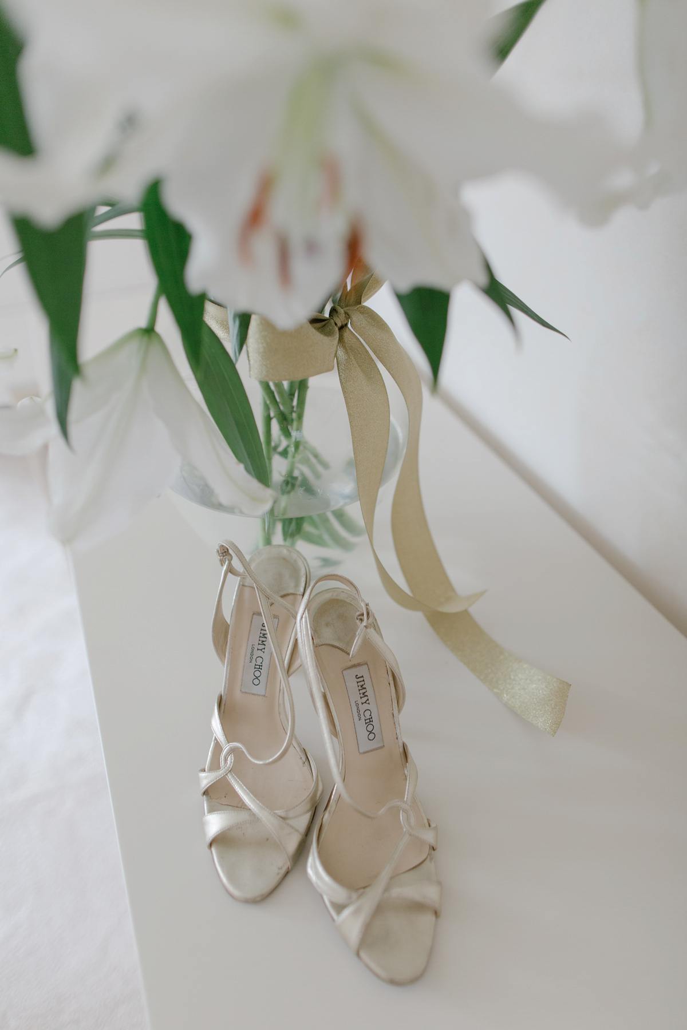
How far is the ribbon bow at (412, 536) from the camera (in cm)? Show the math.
Endpoints: (345, 285), (553, 733)
Actual size ≈ 40.2 cm
Size in the image = √((553 − 345)² + (733 − 285)²) = 494 px
Focal length ≈ 720 px
Distance = focal length × actual size ÷ size in the image = 720 × 40.2 ÷ 494 = 58.6 cm
